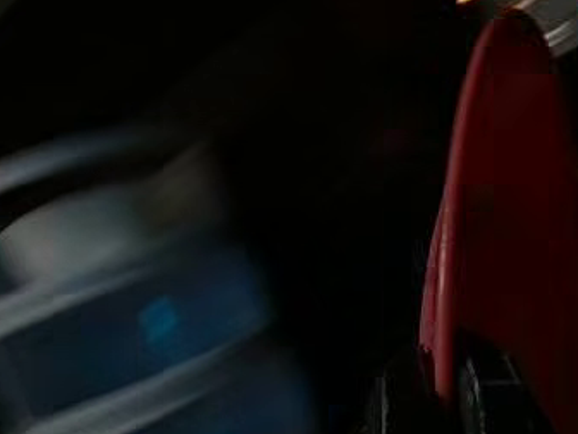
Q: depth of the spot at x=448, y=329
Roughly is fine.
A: 9 centimetres
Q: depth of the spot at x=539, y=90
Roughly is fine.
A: 19 centimetres
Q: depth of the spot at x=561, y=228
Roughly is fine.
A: 20 centimetres
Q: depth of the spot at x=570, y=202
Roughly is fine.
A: 20 centimetres
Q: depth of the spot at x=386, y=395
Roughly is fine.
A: 9 centimetres
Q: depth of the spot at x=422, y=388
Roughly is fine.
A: 9 centimetres
